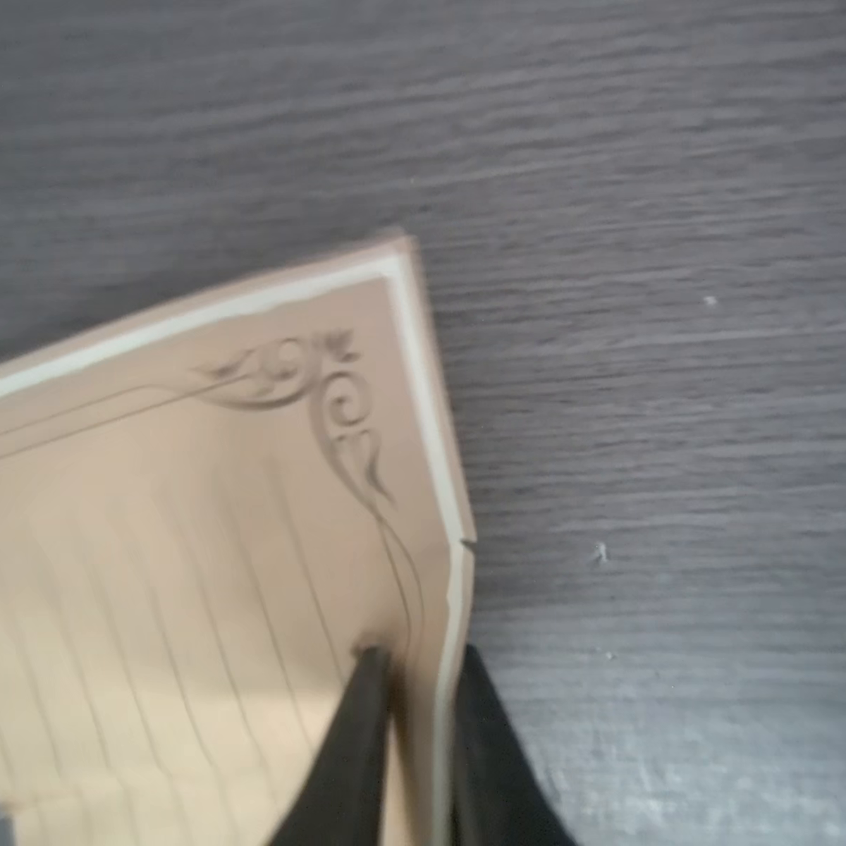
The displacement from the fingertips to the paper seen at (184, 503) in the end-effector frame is 4.6 cm to the left, 2.9 cm up and 1.4 cm forward.
